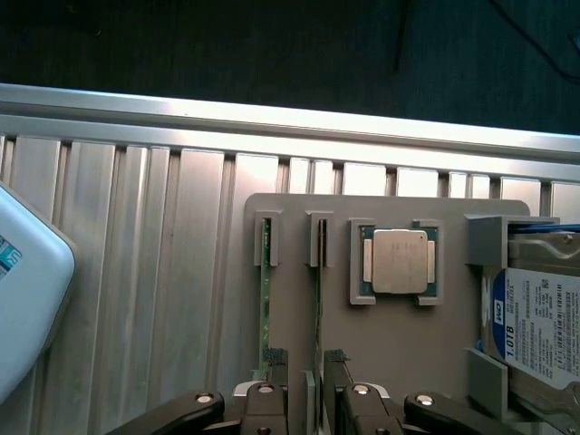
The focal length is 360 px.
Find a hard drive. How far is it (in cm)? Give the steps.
Location: (530, 307)
Edges: (531, 230), (531, 410)
Span in the image = 410 - 230 = 180 px
Actual span ≈ 10.2 cm
Distance from the camera = focal length × actual span / span in the image = 360 × 10.2 / 180 = 20.4 cm
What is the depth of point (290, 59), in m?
1.145
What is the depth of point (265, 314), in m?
0.231
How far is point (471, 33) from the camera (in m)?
1.195
